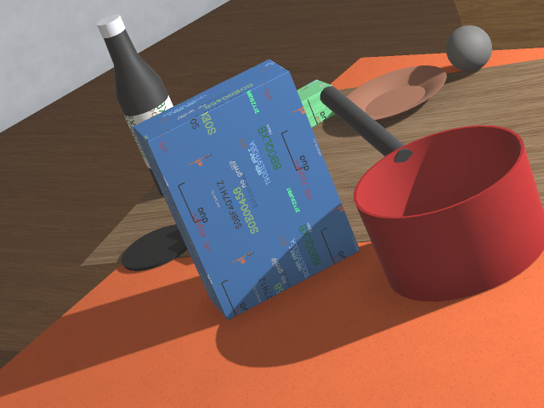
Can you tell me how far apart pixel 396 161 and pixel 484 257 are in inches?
6.73

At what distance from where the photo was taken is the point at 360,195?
145.2 centimetres

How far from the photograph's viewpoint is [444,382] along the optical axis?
127.7 cm

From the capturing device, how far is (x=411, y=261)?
1.384m

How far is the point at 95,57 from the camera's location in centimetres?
506.1

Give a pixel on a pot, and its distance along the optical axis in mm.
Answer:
(441,178), 1511 mm

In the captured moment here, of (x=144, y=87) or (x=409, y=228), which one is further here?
(x=144, y=87)

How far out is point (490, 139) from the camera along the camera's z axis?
1.468 meters

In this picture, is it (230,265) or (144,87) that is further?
(144,87)

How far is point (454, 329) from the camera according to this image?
134.6 cm

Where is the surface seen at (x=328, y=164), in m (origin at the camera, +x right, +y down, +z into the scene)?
(0.067, -0.047, 1.762)

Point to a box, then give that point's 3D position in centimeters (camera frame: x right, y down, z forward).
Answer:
(248, 187), at (-2.3, -1.6, 147.8)

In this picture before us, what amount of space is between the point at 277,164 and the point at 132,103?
0.371m

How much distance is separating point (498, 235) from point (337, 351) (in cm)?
18.4

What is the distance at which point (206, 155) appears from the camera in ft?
4.768

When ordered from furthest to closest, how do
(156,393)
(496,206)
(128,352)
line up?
(128,352) → (156,393) → (496,206)

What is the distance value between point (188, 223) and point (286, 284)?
13.0cm

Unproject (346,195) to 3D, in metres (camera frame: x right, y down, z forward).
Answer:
(0.083, -0.009, 1.669)

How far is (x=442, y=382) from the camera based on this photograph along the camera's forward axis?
1.279 metres
